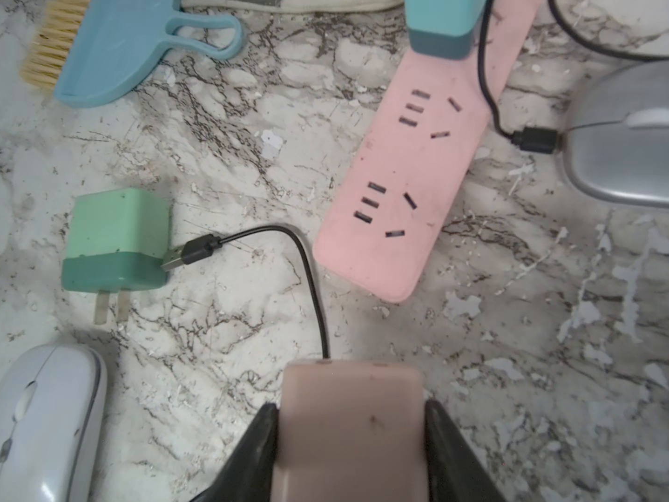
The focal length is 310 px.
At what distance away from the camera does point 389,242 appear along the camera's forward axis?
0.121 m

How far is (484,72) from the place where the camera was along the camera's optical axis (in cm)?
12.0

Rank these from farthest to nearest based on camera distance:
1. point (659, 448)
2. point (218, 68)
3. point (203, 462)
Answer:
point (218, 68), point (203, 462), point (659, 448)

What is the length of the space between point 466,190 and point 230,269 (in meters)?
0.123

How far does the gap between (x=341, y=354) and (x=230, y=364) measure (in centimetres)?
5.5

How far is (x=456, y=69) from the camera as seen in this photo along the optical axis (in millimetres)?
127

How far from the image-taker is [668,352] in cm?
11.7

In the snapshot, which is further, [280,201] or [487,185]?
[280,201]

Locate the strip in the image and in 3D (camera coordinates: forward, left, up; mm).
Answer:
[415, 160], at (125, -33, 34)

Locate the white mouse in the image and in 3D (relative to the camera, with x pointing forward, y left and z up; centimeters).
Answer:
(32,431), at (14.3, 13.4, -7.5)

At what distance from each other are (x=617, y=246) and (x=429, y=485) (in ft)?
0.392

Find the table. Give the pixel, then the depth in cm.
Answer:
(521,355), 12.7 cm

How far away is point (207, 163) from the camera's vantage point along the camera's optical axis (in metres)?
0.181

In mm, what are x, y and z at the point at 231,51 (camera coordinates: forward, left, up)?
(187, 62, 112)

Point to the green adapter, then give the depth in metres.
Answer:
[117,237], 0.151 metres

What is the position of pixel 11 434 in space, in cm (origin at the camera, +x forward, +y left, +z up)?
(14.4, 14.3, -7.6)

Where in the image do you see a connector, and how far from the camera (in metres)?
(536, 139), 0.137 metres

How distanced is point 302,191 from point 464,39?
94 mm

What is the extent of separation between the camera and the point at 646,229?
0.413ft

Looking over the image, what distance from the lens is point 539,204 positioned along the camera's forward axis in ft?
0.449

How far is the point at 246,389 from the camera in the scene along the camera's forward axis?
5.92 inches

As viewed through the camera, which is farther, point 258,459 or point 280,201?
point 280,201

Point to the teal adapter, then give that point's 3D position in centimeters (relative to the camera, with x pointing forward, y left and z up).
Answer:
(439, 10), at (10.9, -3.8, 8.0)
